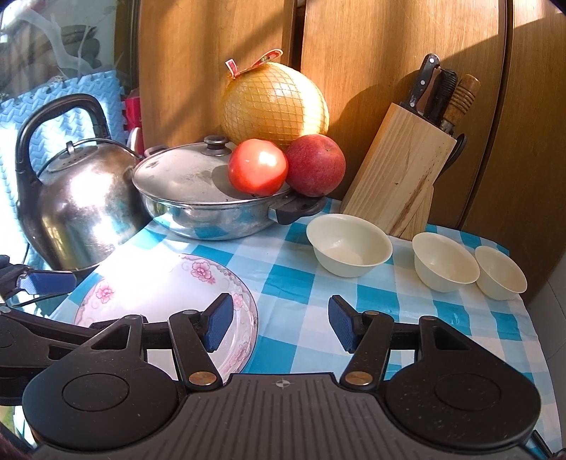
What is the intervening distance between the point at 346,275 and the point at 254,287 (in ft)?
0.38

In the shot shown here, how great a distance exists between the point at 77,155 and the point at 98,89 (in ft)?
1.12

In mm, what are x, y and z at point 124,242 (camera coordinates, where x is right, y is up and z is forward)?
(-254, -4, 372)

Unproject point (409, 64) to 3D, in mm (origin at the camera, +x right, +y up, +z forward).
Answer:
(212, 292, 330)

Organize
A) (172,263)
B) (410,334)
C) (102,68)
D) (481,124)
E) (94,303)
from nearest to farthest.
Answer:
(410,334), (94,303), (172,263), (481,124), (102,68)

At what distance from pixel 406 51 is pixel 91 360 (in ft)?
1.66

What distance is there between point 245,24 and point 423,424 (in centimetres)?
55.5

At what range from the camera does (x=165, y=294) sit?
0.877 feet

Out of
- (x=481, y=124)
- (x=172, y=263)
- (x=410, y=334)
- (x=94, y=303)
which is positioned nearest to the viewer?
(x=410, y=334)

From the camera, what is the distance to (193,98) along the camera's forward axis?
0.48m

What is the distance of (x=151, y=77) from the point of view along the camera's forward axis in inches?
18.42

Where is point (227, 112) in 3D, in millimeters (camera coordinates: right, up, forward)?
(-77, 178, 334)

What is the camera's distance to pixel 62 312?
0.23 metres

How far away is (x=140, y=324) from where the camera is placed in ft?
0.26

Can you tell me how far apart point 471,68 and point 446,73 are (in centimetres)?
6.8

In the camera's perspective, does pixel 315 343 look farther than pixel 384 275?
No

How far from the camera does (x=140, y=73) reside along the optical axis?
467 millimetres

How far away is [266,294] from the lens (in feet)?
0.98

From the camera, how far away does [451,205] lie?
448 millimetres

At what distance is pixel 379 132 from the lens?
1.243 ft

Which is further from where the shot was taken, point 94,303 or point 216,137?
point 216,137

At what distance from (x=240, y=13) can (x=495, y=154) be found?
0.54 metres
